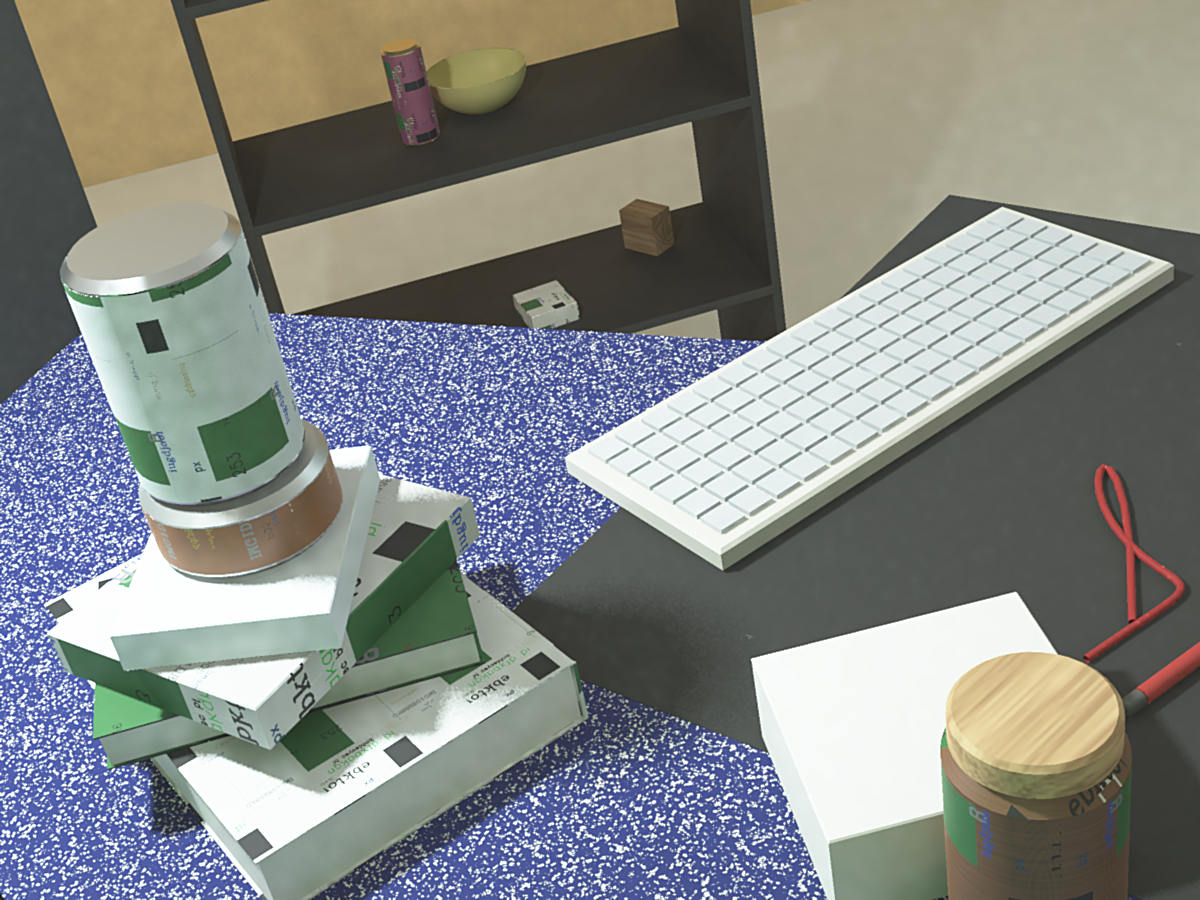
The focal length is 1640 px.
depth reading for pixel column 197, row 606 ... 699 mm
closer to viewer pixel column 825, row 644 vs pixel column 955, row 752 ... pixel column 955, row 752
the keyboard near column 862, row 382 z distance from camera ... 909 mm
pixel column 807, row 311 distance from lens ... 2846 mm
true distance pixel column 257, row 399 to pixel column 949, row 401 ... 389 mm
